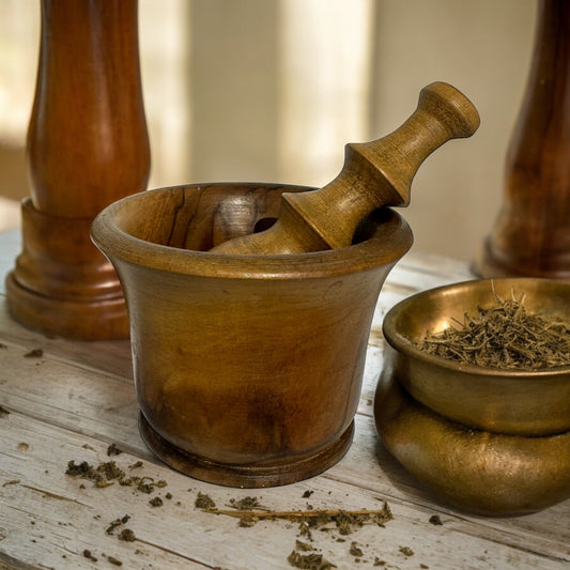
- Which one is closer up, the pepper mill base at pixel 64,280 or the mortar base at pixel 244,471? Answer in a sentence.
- Of the pepper mill base at pixel 64,280 and the mortar base at pixel 244,471, nearest the camera position is the mortar base.
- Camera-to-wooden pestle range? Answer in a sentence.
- Looking through the camera, the wooden pestle is about 0.486 meters away.
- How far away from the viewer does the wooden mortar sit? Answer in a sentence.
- The wooden mortar appears at a camera distance of 0.450 meters.
